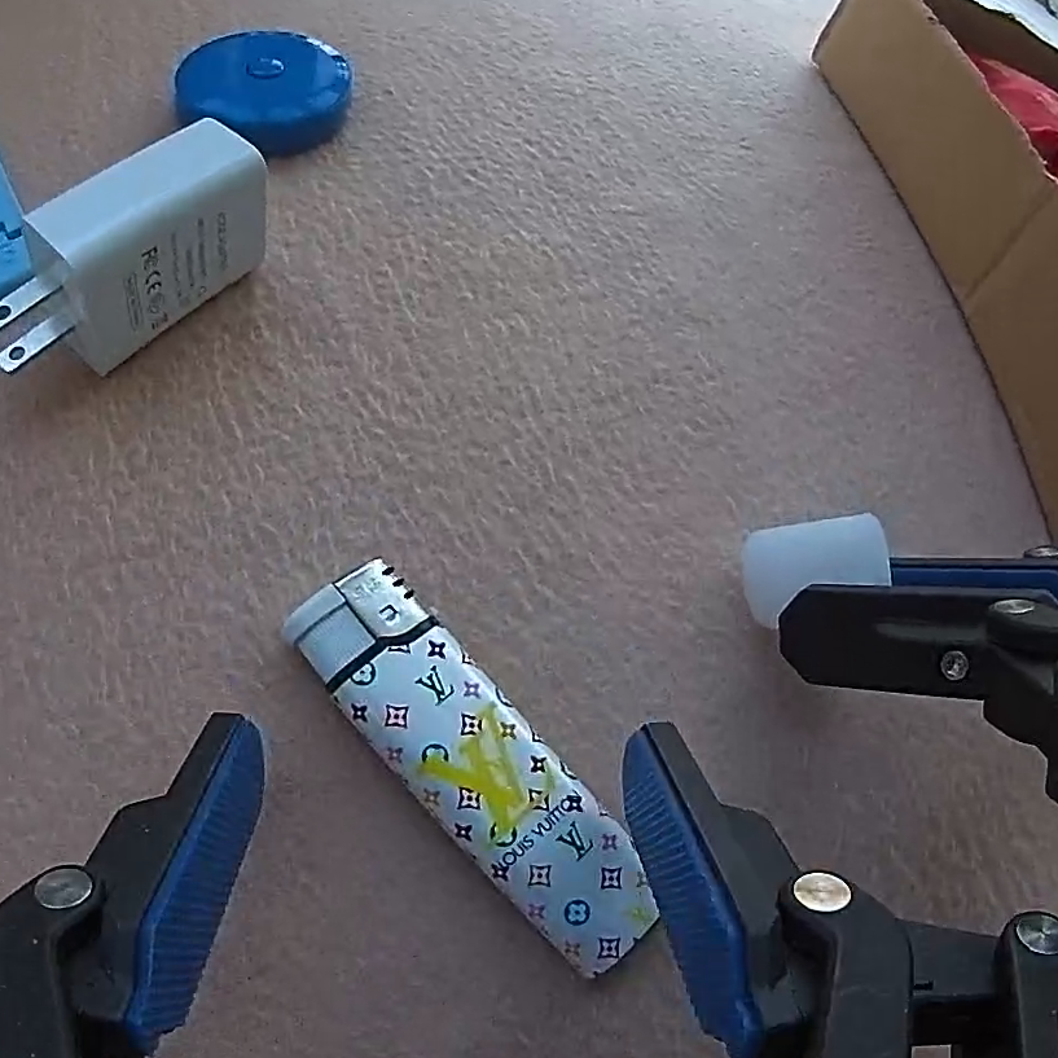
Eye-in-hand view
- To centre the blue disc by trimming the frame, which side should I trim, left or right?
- right
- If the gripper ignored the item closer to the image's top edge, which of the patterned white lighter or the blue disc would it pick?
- the patterned white lighter
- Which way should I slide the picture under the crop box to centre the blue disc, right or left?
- right
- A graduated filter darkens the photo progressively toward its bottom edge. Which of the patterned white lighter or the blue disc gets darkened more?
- the patterned white lighter
